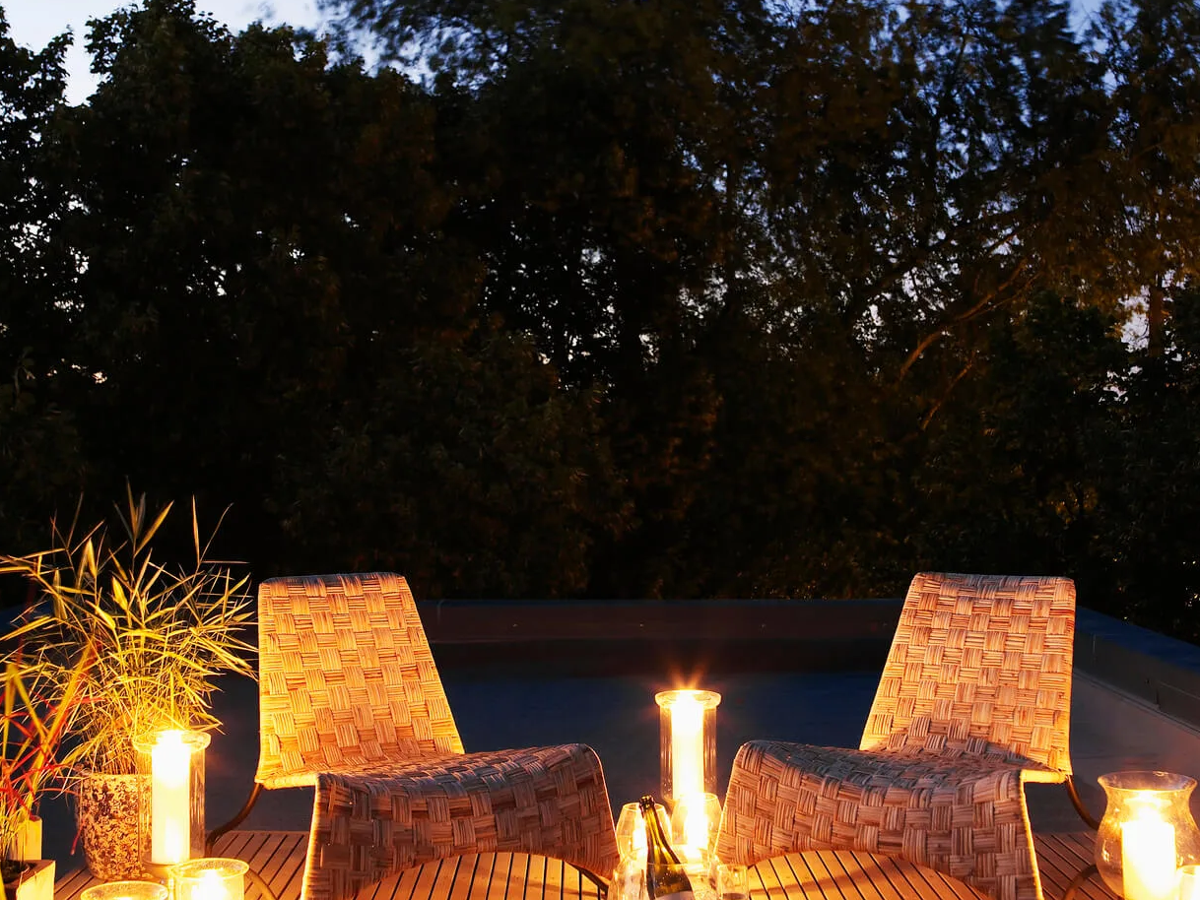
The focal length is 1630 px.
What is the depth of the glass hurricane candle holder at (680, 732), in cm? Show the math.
Edge pixels: (664, 690), (672, 805)
Physical span: about 24.6 cm
Apparent span = sqrt((672 - 664)^2 + (805 - 690)^2) = 115 px
Depth = focal length * physical span / apparent span = 1630 * 24.6 / 115 = 348.7 cm
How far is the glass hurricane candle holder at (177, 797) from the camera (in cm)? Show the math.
Edge pixels: (170, 729), (186, 861)
Physical span: about 25.7 cm
Apparent span = sqrt((186 - 170)^2 + (861 - 729)^2) = 133 px
Depth = focal length * physical span / apparent span = 1630 * 25.7 / 133 = 315.0 cm
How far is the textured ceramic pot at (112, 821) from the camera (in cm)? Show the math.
Edge pixels: (112, 773), (112, 881)
Physical span: about 20.9 cm
Apparent span = 881 - 773 = 108 px
Depth = focal length * physical span / apparent span = 1630 * 20.9 / 108 = 315.4 cm
